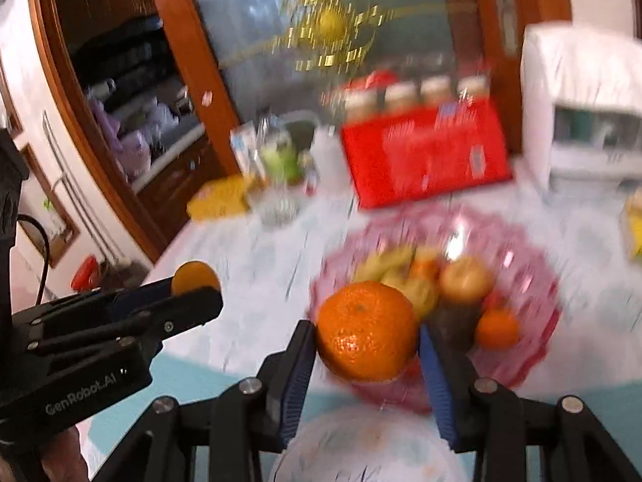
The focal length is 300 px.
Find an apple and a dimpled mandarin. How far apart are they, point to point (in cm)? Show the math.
Apple: pixel (465, 278), depth ≈ 31.7 cm
Dimpled mandarin: pixel (366, 329), depth ≈ 10.8 cm
Offset across the image ≈ 10.9 cm
Depth offset = 31.7 - 10.8 = 20.9 cm
Straight-line distance = sqrt(offset across the image^2 + depth offset^2) = sqrt(10.9^2 + 20.9^2) = 23.6 cm
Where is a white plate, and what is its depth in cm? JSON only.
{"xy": [315, 476], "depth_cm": 24.4}
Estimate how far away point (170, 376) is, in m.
0.361
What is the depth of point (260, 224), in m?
0.593
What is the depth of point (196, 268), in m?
0.151
